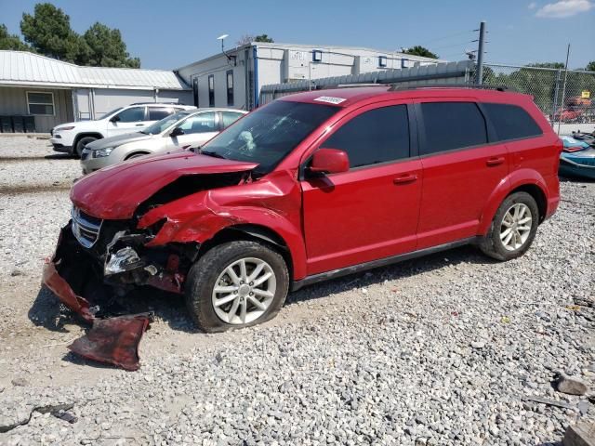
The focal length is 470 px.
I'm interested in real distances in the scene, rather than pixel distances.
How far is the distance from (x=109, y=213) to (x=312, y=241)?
1626mm

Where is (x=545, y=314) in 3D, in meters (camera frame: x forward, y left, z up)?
(4.17, -2.19, -0.81)

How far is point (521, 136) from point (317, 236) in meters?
2.84

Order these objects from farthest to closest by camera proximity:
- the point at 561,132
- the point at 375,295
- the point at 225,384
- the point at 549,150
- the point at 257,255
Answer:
the point at 561,132 > the point at 549,150 > the point at 375,295 > the point at 257,255 > the point at 225,384

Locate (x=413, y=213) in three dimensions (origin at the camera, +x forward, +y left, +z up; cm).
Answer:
(447, -110, 9)

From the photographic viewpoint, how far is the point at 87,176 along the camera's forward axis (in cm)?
434

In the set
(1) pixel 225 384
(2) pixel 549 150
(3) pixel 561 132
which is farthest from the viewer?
(3) pixel 561 132

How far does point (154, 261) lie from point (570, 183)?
991 centimetres

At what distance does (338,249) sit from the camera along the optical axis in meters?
4.14

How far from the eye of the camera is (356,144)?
4180 mm

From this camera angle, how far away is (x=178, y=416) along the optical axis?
2.81 metres

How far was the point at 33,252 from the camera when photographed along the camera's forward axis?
222 inches

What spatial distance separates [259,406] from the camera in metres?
2.91

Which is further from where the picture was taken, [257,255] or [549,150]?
[549,150]

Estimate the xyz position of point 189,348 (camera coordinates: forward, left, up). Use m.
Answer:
(3.56, 0.82, -0.95)

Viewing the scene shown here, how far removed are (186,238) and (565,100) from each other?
12.8m

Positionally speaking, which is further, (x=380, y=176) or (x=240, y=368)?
(x=380, y=176)

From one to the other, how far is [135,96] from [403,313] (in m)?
31.1

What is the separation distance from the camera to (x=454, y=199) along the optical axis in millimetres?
4723

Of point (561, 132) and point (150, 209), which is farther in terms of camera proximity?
point (561, 132)

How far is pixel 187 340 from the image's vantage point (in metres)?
3.67

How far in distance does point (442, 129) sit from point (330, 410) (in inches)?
119

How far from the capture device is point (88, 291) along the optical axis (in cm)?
423
